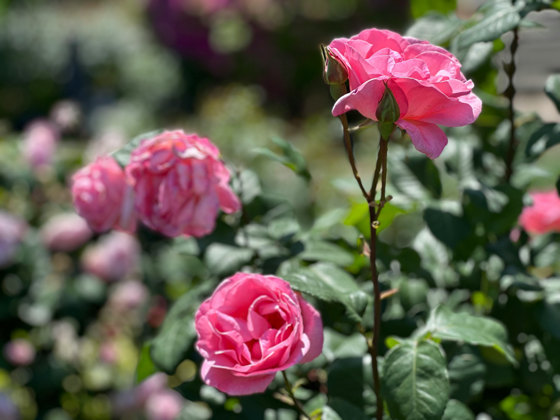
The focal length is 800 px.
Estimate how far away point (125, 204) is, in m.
0.651
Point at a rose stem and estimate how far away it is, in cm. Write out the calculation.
Pixel: (511, 111)
Endpoints: (509, 180), (516, 26)
Size in the image = √((516 - 509)² + (180 - 26)²) = 154 px
Real size ≈ 12.8 cm
Distance = focal length × real size / size in the image = 800 × 12.8 / 154 = 66.5 cm
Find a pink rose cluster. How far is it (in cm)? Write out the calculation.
Pixel: (157, 187)
Endpoints: (73, 196), (228, 181)
Size in the image = √((228 - 73)² + (196 - 181)²) = 156 px
Real size ≈ 11.8 cm
Distance = focal length × real size / size in the image = 800 × 11.8 / 156 = 60.5 cm
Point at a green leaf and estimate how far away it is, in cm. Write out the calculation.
Pixel: (467, 330)
Endpoints: (428, 319), (512, 348)
Size in the image = √((512 - 428)² + (348 - 319)²) = 89 px
Real size ≈ 6.2 cm
Distance = focal length × real size / size in the image = 800 × 6.2 / 89 = 55.7 cm
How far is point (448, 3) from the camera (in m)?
0.764
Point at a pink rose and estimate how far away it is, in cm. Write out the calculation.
Pixel: (409, 84)
Endpoints: (331, 42), (472, 121)
Size in the image = √((472 - 331)² + (121 - 42)²) = 162 px
Real size ≈ 9.6 cm
Distance = focal length × real size / size in the image = 800 × 9.6 / 162 = 47.4 cm
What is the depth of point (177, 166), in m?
0.604
